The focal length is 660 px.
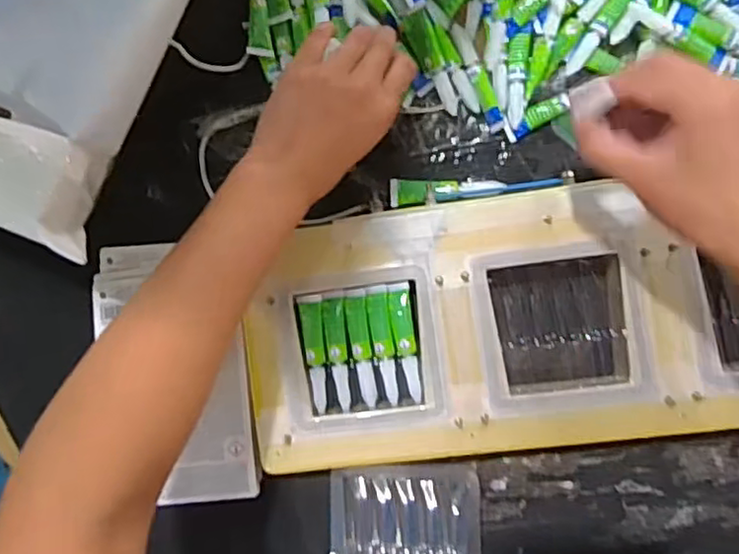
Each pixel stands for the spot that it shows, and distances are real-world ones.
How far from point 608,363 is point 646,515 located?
0.388 feet

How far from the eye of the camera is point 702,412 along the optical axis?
1.449 ft

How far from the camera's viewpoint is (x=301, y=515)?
504 mm

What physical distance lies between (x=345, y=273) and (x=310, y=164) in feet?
0.293

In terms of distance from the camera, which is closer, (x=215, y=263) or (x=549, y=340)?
(x=215, y=263)

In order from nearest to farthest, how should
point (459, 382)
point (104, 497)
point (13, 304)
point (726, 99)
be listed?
point (104, 497), point (726, 99), point (459, 382), point (13, 304)

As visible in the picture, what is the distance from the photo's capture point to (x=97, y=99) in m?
0.348

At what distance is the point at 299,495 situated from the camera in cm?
50.5

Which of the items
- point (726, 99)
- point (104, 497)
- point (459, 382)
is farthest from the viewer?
point (459, 382)

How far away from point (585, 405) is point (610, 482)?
0.072 m

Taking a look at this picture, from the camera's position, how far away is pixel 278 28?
48.4 cm

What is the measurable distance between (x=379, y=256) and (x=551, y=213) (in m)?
0.119

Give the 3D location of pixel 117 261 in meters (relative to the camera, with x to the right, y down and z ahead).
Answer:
(-0.200, -0.013, 0.505)

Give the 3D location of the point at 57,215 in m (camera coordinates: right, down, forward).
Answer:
(-0.175, -0.035, 0.356)

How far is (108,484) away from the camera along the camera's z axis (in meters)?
0.289

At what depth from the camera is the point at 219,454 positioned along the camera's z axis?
0.479 meters

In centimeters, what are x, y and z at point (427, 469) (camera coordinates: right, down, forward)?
(3.9, 13.5, 47.4)

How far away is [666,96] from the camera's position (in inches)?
13.46

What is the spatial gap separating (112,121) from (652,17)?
0.364 meters

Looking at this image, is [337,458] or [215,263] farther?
[337,458]

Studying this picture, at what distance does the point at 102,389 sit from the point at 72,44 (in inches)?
7.24

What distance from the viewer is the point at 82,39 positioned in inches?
13.34

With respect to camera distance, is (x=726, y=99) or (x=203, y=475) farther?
(x=203, y=475)
